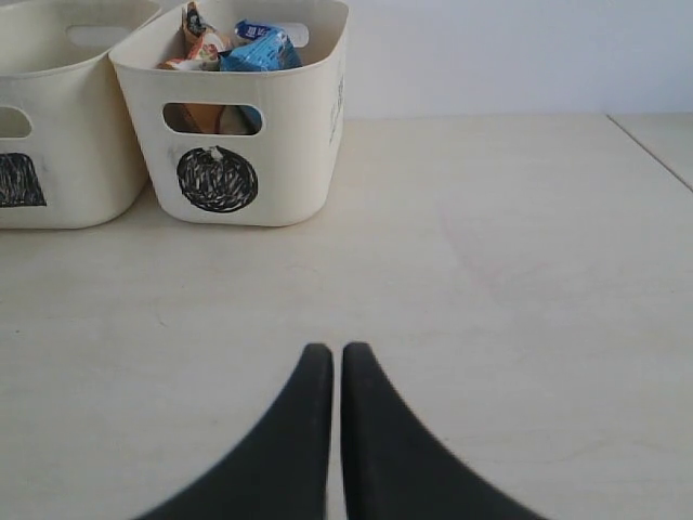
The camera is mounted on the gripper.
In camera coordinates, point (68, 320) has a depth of 38.7 cm.
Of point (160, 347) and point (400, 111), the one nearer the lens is point (160, 347).
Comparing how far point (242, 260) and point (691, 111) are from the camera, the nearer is point (242, 260).
